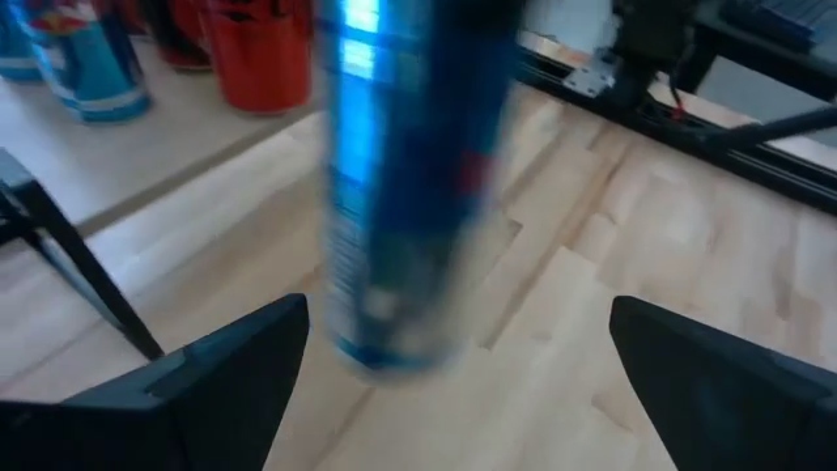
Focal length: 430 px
**Question:** If an object sitting exactly at the photo's centre swapped places with the red cola can near (173, 18), which way would that object move, right or left?
**Answer:** Left

**Question:** If an object sitting exactly at the photo's centre swapped places with the red cola can near (173, 18), which way would that object move, left or right?
**Answer:** Left

**Question:** The blue can near (83, 47) should sit in the middle of the final image. Adding canvas is not allowed, only trimming: which side, right or left?
**Answer:** Right

**Question:** To protect a centred gripper from the blue can near (83, 47), on which side should a bumper pad go, right or left?
**Answer:** Left

